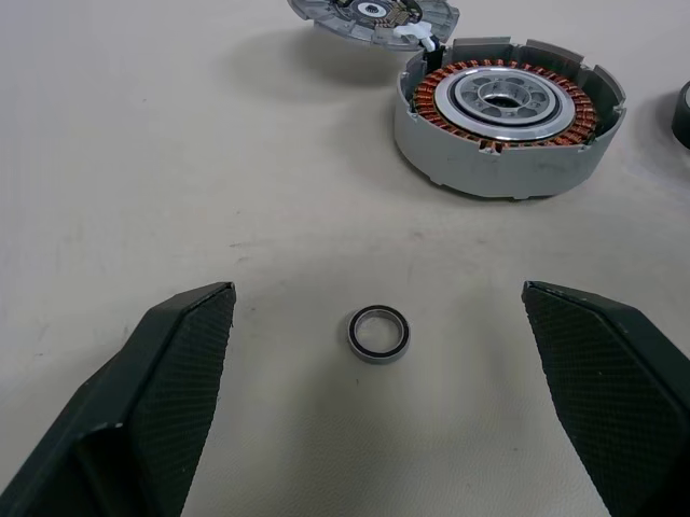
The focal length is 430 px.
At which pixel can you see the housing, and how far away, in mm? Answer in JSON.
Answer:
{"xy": [508, 120], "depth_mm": 172}

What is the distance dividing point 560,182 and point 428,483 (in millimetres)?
123

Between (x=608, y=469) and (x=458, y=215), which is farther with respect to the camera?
(x=458, y=215)

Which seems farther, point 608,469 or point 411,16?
point 411,16

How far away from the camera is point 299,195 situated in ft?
0.58

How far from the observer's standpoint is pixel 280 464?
0.371 ft

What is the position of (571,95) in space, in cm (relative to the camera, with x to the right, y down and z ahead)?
(10.1, -7.3, 18.7)

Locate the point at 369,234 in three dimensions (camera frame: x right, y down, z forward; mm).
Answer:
(10, -10, 164)

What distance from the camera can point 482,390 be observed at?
12.4 cm

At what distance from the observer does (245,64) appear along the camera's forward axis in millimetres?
248

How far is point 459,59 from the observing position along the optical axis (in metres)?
0.21

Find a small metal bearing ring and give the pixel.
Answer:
(377,333)

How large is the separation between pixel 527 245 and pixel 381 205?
0.192ft

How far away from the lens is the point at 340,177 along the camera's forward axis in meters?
0.18

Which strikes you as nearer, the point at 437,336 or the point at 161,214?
the point at 437,336

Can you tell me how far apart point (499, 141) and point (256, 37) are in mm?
181

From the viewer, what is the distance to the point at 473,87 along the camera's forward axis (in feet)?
0.62

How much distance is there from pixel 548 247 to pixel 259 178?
120 mm

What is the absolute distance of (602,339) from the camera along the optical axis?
0.07m
